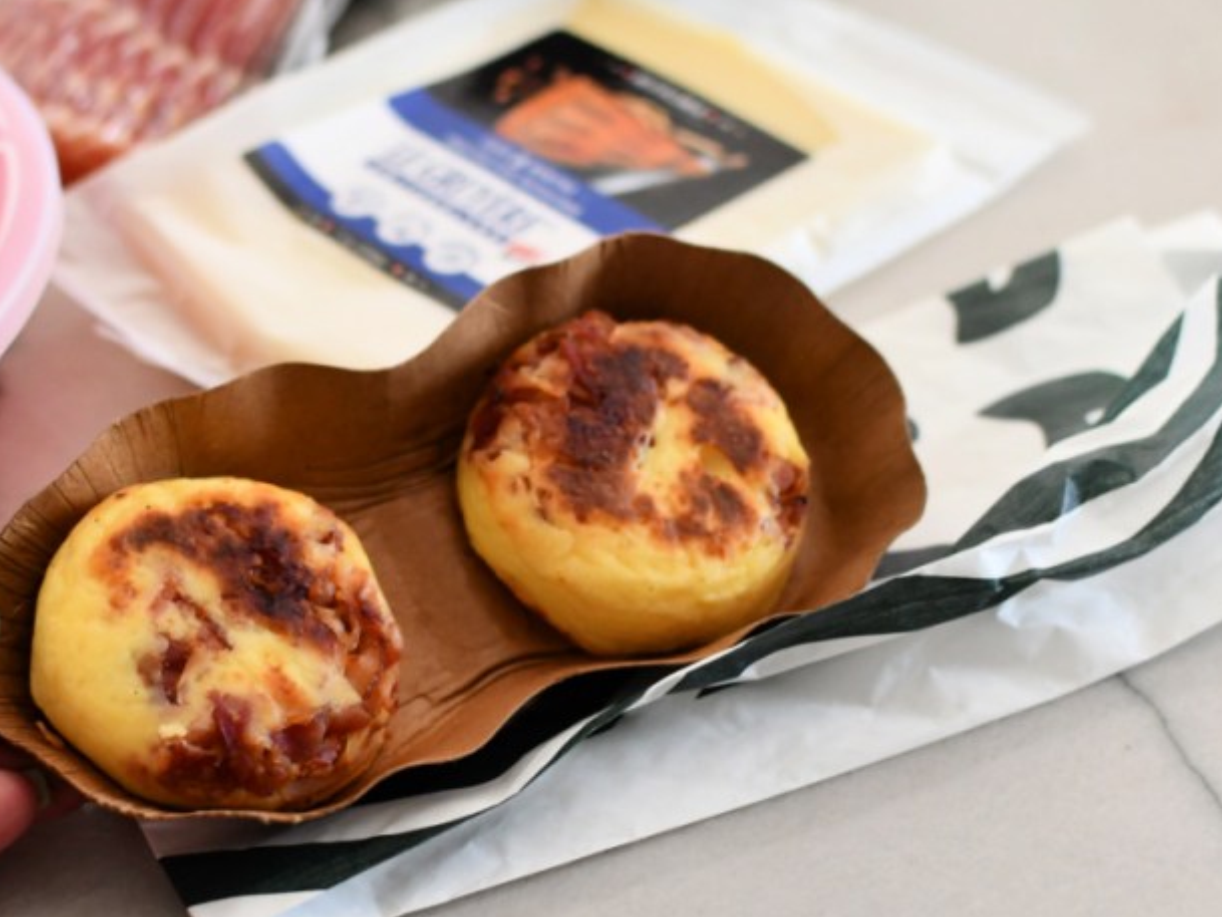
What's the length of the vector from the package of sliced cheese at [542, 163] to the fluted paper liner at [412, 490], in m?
Roughly 0.098 m.

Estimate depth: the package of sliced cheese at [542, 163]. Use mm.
Roughly 481 mm.

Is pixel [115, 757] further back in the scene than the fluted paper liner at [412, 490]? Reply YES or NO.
NO.

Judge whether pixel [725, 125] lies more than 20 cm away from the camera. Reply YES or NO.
YES.

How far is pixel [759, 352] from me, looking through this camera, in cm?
Roughly 41.7 cm.

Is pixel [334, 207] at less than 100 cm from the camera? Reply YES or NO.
YES.

